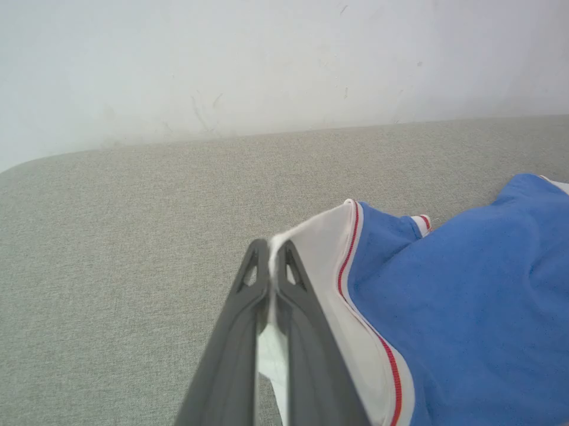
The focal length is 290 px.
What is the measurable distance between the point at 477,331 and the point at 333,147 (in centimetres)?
26.3

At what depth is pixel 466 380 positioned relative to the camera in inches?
7.09

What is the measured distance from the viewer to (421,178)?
341 mm

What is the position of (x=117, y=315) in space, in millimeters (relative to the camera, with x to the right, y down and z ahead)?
(-130, 80, 228)

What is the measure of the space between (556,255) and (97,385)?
0.34 meters

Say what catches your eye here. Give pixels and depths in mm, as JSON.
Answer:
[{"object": "white wall", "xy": [201, 58], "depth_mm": 444}]

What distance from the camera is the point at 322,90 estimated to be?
518 mm

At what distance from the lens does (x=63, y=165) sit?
14.59 inches

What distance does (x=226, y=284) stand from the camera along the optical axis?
0.796 ft

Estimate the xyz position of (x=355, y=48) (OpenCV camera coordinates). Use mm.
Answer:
(114, -269, 470)

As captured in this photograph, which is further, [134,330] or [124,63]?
[124,63]

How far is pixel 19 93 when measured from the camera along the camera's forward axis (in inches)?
17.07

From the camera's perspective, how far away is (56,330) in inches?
8.72

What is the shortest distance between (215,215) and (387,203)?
0.583 feet

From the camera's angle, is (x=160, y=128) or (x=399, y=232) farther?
(x=160, y=128)

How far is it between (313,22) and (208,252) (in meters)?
0.38

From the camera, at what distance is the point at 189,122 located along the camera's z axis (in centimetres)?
52.4
